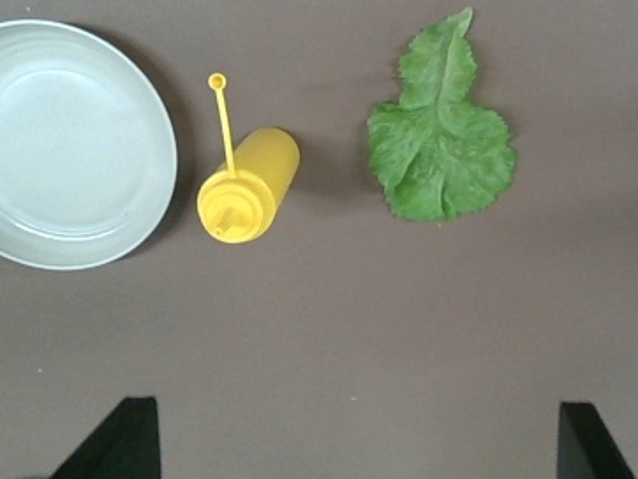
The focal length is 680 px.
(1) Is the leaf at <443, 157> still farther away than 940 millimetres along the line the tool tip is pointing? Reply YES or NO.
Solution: NO
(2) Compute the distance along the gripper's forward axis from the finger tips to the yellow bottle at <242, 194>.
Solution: Roughly 24.5 centimetres.
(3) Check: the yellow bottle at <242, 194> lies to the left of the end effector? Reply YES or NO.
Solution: YES
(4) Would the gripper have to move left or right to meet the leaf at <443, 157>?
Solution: Right, judging by the image.
